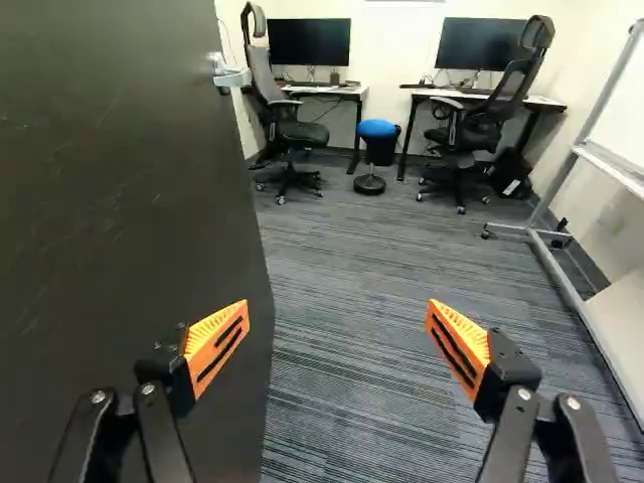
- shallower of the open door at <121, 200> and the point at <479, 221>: the open door at <121, 200>
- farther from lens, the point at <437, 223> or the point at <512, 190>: the point at <512, 190>
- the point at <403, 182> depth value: 2.44m
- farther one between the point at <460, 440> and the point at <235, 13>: the point at <235, 13>
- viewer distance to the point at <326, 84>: 2.48m
